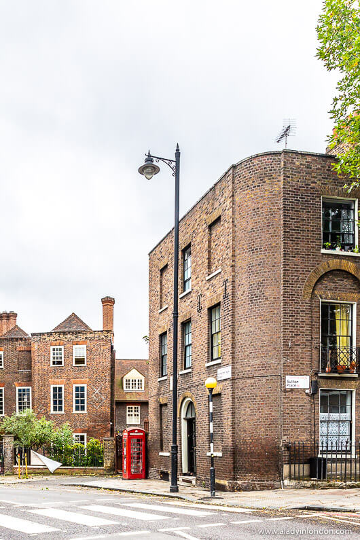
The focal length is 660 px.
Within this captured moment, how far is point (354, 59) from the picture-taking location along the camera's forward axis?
1728 cm

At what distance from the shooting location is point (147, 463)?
96.2 feet

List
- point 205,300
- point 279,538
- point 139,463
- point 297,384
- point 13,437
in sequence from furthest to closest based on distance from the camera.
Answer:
1. point 13,437
2. point 139,463
3. point 205,300
4. point 297,384
5. point 279,538

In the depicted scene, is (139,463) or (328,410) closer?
(328,410)

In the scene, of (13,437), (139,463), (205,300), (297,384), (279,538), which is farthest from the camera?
(13,437)

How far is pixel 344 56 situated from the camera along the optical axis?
1750 cm

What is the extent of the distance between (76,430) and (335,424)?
99.0 ft

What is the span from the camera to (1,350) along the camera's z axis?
4925 centimetres

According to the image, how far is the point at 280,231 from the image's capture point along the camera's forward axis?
65.7 feet

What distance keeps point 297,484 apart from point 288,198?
27.4ft

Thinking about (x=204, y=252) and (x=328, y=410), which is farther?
(x=204, y=252)

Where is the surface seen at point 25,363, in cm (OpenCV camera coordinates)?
(-1142, 692, 4897)

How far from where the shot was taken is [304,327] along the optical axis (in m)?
19.7

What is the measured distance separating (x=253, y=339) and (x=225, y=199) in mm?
4931

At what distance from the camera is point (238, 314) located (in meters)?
20.6

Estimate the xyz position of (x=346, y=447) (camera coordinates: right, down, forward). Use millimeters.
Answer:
(4882, 5211, 19484)

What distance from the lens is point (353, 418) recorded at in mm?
19781

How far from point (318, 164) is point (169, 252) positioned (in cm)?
955

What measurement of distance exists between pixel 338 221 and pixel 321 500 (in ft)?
30.1

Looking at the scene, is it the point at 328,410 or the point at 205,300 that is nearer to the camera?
the point at 328,410

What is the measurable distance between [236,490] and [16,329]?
35.0 metres

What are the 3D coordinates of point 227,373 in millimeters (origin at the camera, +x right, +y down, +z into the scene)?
(1497, 3227, 20719)

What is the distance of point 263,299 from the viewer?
19.9 metres
